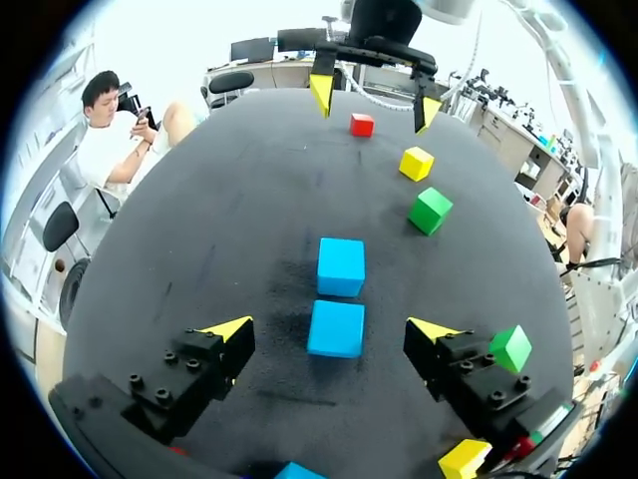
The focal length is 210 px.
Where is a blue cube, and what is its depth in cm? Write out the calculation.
Pixel: (342, 256)
Edges: (339, 295), (343, 239)
Size in pixels = √((343 - 339)² + (295 - 239)²) = 56 px
Actual size ≈ 3.9 cm
Depth = focal length × actual size / size in pixels = 210 × 3.9 / 56 = 14.6 cm
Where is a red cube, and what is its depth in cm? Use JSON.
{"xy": [362, 124], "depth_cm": 28.7}
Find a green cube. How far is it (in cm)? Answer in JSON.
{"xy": [431, 209], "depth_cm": 17.4}
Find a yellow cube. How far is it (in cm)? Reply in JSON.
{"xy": [417, 162], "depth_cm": 22.5}
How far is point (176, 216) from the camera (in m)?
0.190
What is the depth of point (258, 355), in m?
0.124
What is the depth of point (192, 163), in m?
0.250
